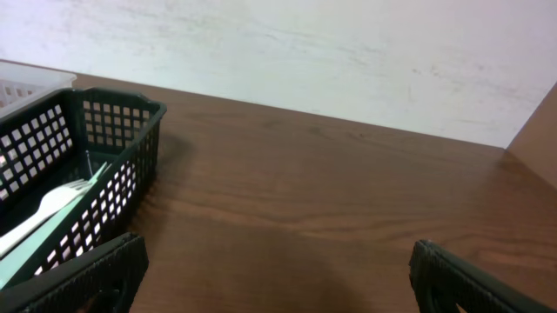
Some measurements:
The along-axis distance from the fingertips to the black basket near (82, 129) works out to 26.1 cm.
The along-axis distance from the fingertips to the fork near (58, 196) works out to 16.7 cm.
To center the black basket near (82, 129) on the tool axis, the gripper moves 24.6 cm left and 4.5 cm down.
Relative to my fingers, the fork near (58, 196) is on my left.
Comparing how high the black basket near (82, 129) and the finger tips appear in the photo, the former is higher.
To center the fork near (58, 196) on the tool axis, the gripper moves 22.1 cm left and 8.5 cm down.
